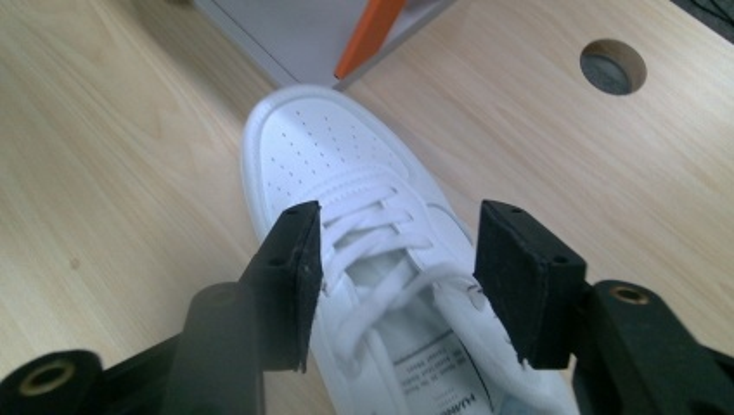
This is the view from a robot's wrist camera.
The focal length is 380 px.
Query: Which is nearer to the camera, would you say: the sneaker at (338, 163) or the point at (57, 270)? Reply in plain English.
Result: That would be the sneaker at (338, 163).
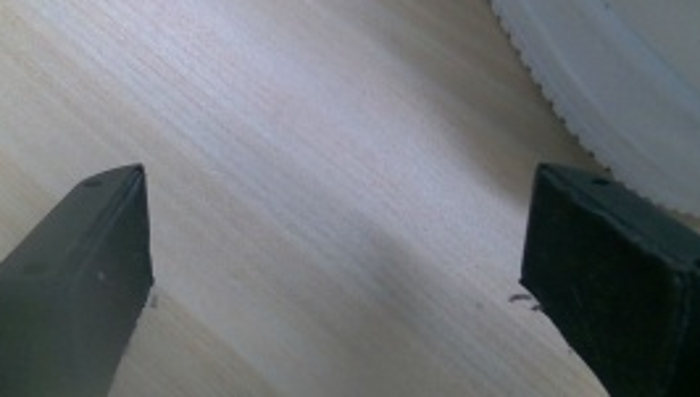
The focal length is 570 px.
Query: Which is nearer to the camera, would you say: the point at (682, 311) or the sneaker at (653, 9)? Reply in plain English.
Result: That would be the point at (682, 311).
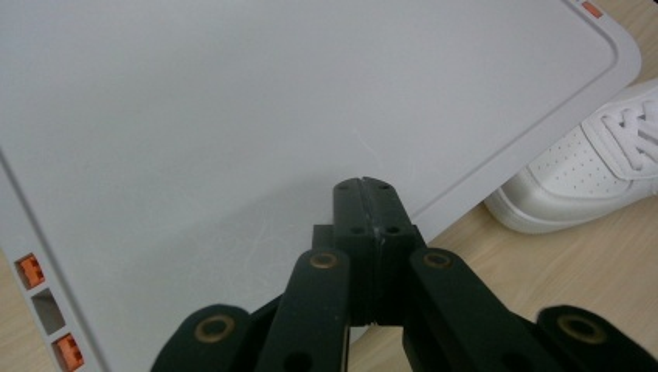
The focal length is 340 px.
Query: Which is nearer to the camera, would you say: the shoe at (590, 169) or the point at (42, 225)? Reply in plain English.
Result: That would be the point at (42, 225).
